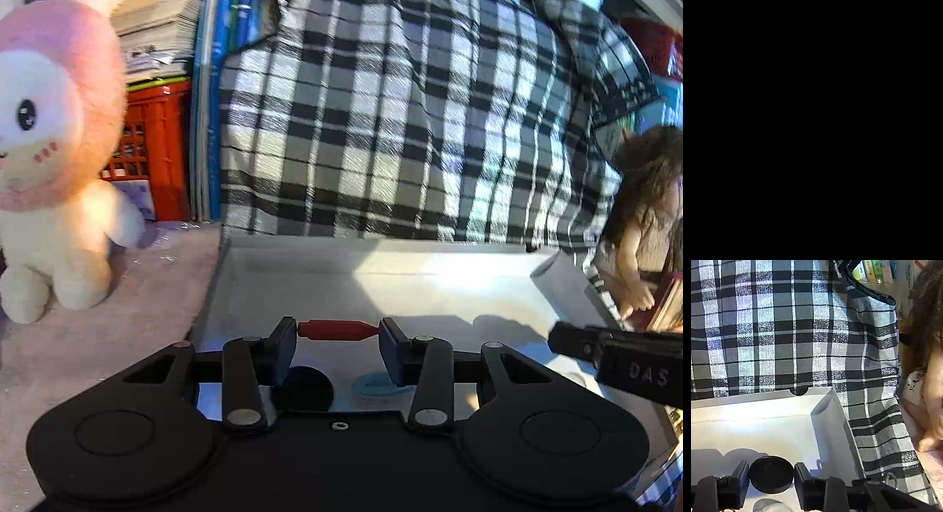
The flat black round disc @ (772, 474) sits 13.3 cm from the camera.
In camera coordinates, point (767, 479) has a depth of 13.1 cm.
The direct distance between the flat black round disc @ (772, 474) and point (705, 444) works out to 12.5 cm.
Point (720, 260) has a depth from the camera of 22.0 cm.
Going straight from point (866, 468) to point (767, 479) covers 10.8 cm.
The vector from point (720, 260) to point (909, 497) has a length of 27.7 cm.
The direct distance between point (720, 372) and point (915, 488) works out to 23.9 cm.
